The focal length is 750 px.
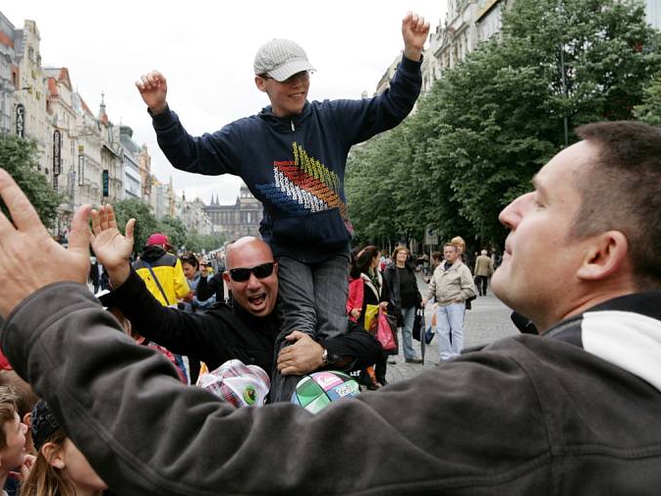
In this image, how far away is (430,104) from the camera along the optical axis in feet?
127

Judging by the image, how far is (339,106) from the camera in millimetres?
3158

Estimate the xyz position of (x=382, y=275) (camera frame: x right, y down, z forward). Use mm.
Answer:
(781, 412, 11229)

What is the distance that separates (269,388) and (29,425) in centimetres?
165

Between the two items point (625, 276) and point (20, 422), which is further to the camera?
point (20, 422)

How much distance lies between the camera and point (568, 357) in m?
1.29

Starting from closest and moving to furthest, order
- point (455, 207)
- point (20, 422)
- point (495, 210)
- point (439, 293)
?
point (20, 422), point (439, 293), point (495, 210), point (455, 207)

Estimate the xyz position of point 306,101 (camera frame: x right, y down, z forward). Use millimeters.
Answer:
(-98, -609, 3113)

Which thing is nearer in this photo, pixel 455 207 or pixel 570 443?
pixel 570 443

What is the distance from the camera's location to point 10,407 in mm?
3413

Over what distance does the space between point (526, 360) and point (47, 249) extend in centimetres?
87

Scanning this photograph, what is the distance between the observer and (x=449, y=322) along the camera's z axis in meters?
11.6

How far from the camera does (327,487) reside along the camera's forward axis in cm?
121

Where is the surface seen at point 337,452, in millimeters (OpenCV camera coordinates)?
(11, 334, 1226)

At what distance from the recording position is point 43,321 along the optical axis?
51.0 inches

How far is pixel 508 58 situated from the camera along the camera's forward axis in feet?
104

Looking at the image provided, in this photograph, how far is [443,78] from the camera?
34.0 m

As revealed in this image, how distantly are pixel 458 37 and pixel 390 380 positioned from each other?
203ft

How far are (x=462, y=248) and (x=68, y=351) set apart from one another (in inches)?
432

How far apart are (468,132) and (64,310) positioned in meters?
30.7

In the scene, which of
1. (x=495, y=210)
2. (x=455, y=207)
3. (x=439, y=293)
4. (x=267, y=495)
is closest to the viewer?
(x=267, y=495)

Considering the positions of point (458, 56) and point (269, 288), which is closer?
point (269, 288)

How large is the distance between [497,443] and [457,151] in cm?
3077
